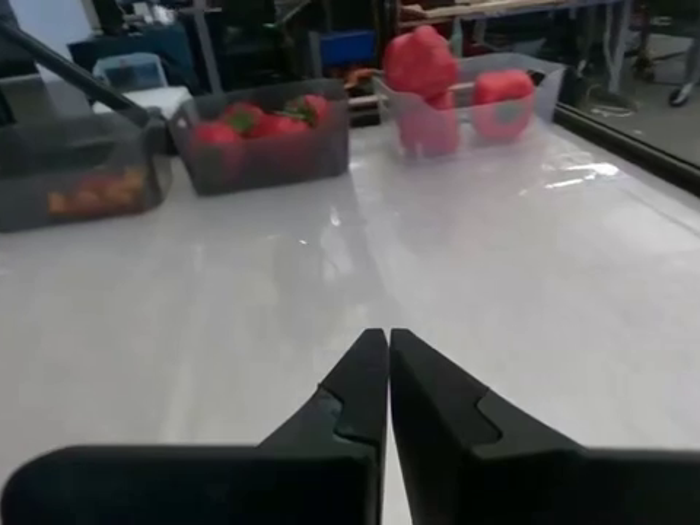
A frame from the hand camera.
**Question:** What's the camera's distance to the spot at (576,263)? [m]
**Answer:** around 0.348 meters

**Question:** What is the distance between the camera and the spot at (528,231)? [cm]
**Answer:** around 39.6 centimeters

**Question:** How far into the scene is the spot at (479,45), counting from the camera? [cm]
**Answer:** around 344.7 centimeters

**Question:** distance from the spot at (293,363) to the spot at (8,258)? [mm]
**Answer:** around 333 millimeters

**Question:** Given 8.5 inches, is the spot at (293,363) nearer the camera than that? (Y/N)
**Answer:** N

